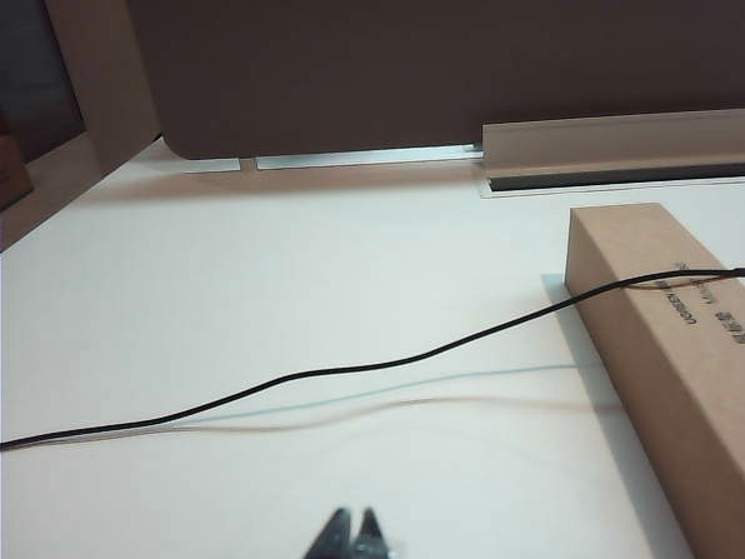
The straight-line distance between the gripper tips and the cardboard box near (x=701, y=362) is 8.6 in.
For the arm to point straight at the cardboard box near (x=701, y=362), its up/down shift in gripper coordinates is 2.8 in down.
